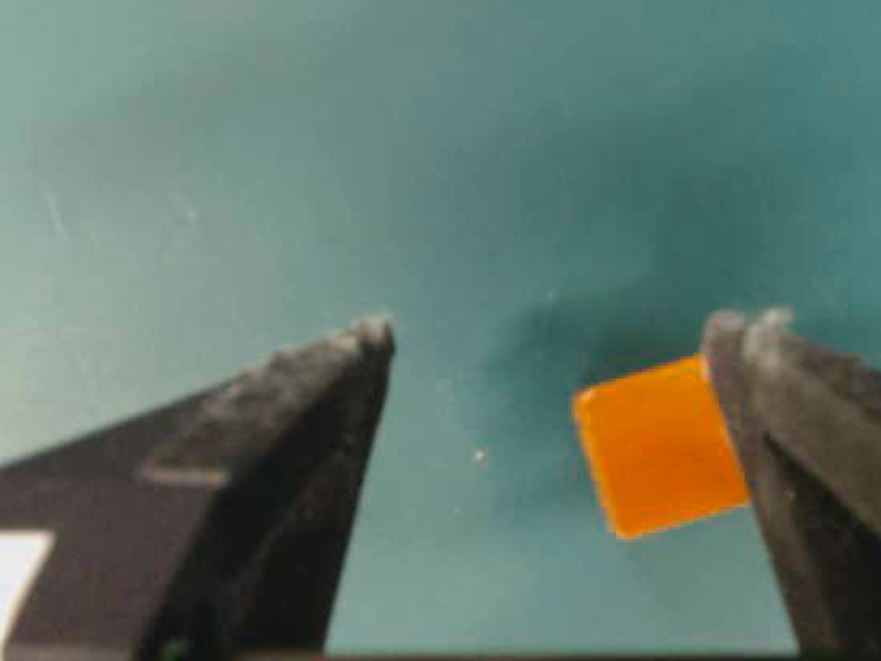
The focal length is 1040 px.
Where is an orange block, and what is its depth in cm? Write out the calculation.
Pixel: (658, 445)
Edges: (634, 373), (682, 523)
Size in the image = √((682 - 634)² + (523 - 373)²) = 157 px
Real size ≈ 2.3 cm
Depth = focal length × real size / size in the image = 1040 × 2.3 / 157 = 15.2 cm
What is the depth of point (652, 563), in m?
0.175
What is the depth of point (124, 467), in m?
0.092
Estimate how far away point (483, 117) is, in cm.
18.0
